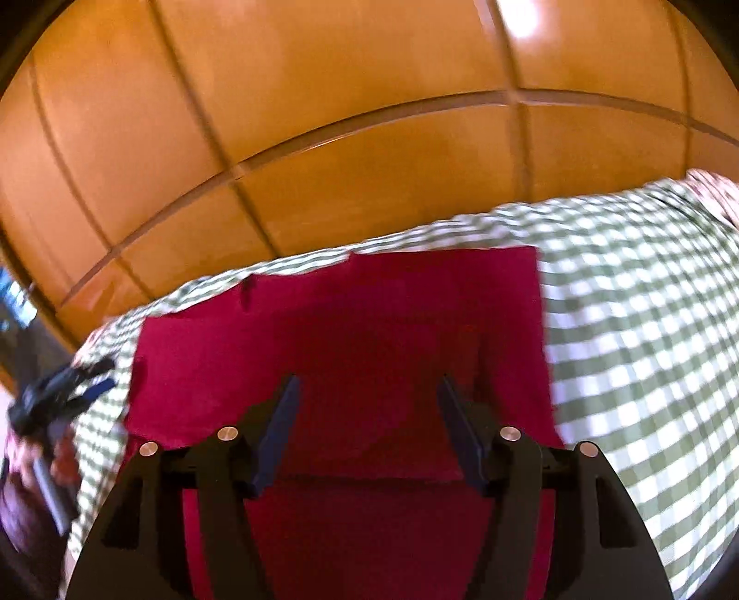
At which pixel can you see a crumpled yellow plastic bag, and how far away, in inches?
This photo doesn't show any crumpled yellow plastic bag.
Which is further off, the spot at (374, 528) or the spot at (249, 231)? Answer in a sentence.
That's the spot at (249, 231).
How far away from the viewer does the dark red cloth located at (370, 333) sit? No need to be exact. Tell me briefly.
Close to 8 inches.
